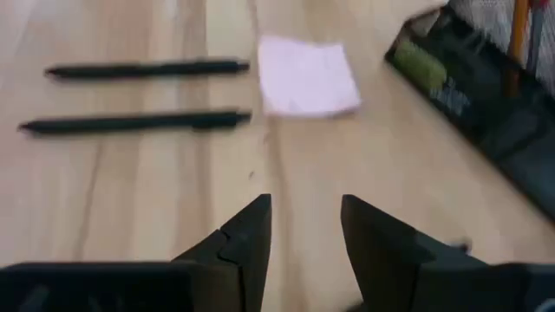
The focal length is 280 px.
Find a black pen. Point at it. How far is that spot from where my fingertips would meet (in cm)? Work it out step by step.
Where the fingertips would meet: at (305, 204), depth: about 10.9 cm
Black pen: at (211, 120), depth: about 19.4 cm
Forward = object depth - fingertip depth = 19.4 - 10.9 = 8.5 cm
Right of the fingertips: about -5.7 cm
Down from the fingertips: about -4.4 cm
Total distance = sqrt(forward^2 + right^2 + down^2) = sqrt(8.5^2 + (-5.7)^2 + (-4.4)^2) = 11.1 cm
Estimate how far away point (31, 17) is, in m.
0.224
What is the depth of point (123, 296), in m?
0.036
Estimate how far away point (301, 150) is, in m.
0.198
